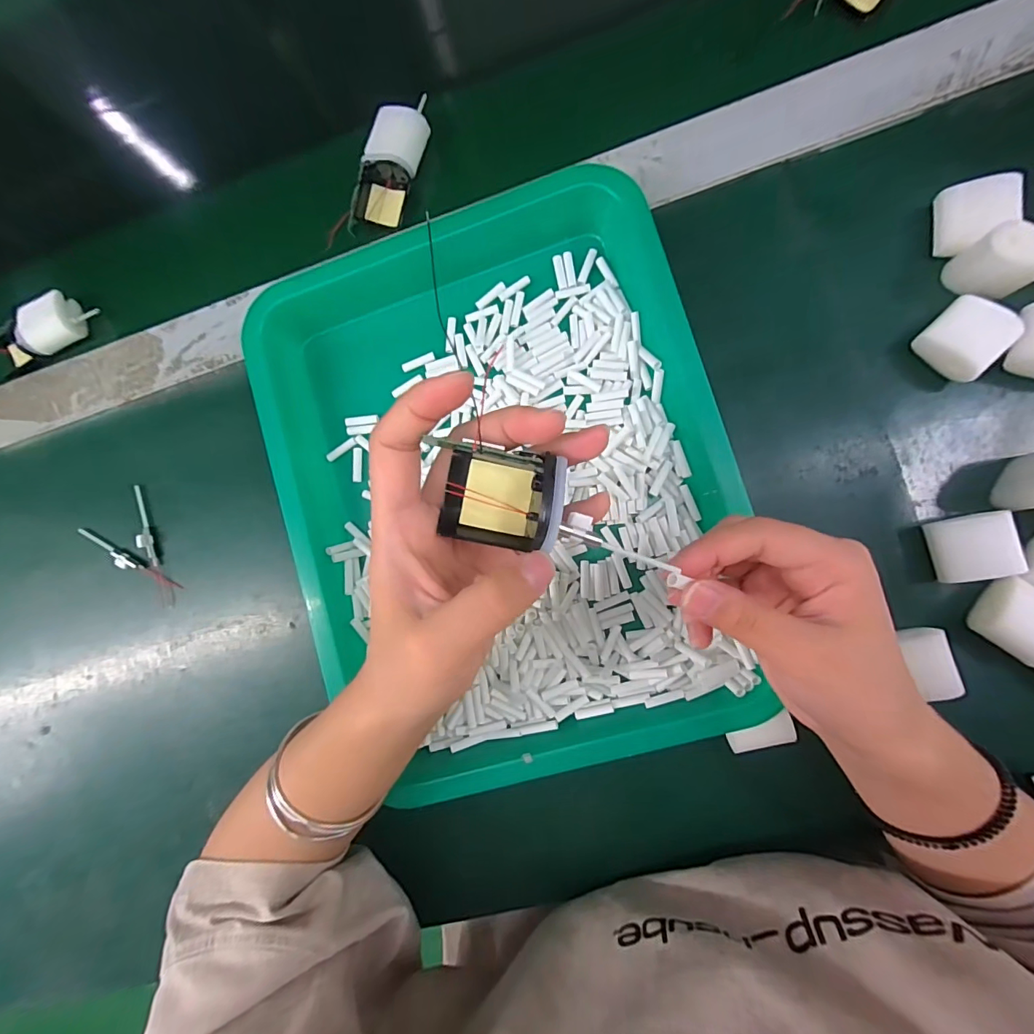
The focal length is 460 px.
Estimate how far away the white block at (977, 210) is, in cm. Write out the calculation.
Edge pixels: (932, 227), (1023, 200)
Physical size ~ 5.4 cm
Size in the image = sqrt((1023 - 932)**2 + (227 - 200)**2) = 95 px
Distance from the camera = focal length * physical size / size in the image = 460 * 5.4 / 95 = 26.1 cm
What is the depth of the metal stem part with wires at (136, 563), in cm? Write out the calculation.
Edge pixels: (79, 534), (182, 587)
Physical size ~ 8.3 cm
Size in the image = sqrt((182 - 79)**2 + (587 - 534)**2) = 116 px
Distance from the camera = focal length * physical size / size in the image = 460 * 8.3 / 116 = 32.9 cm
